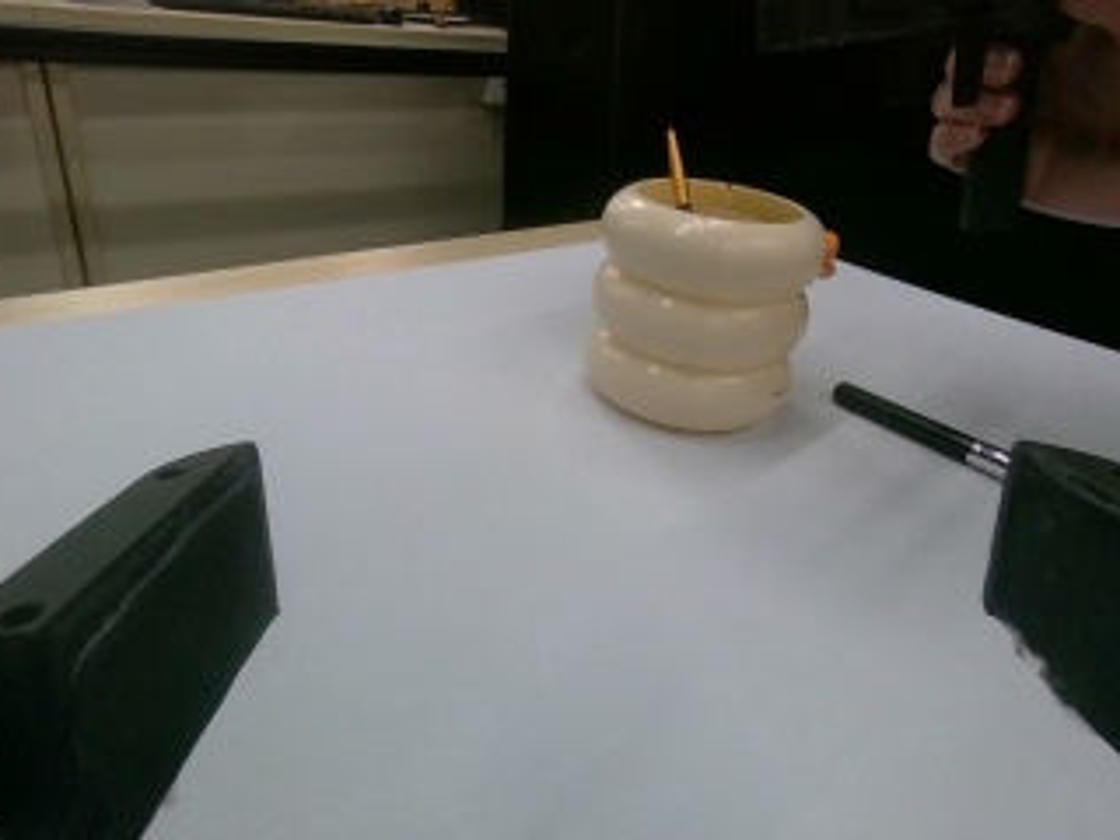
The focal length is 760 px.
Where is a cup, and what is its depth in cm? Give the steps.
Pixel: (712, 267)
Endpoints: (595, 293), (807, 317)
Apparent span = sqrt((807 - 595)^2 + (317 - 293)^2) = 213 px
Physical span: about 9.6 cm
Depth = focal length * physical span / apparent span = 760 * 9.6 / 213 = 34.3 cm
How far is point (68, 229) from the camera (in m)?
1.337
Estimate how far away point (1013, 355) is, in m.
0.489
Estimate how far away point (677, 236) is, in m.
0.315
